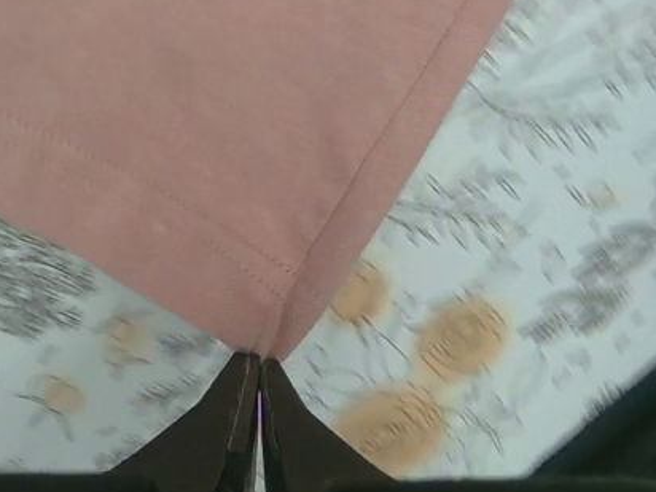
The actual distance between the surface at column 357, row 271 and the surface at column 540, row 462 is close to 106 millimeters.
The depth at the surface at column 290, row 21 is 149 millimeters.
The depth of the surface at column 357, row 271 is 179 millimeters.
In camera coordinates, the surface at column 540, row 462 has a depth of 223 millimeters.
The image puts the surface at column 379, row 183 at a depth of 168 millimeters.
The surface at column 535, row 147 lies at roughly 174 millimeters from the camera.
